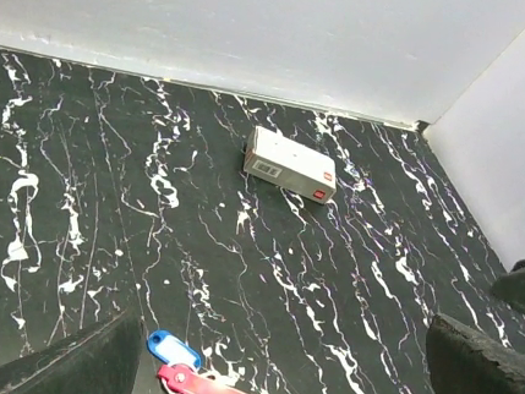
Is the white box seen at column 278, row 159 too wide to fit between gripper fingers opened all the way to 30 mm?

yes

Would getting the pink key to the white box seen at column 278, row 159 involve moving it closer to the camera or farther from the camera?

farther

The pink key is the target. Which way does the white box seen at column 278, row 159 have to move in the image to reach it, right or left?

left

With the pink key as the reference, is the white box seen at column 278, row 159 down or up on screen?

up

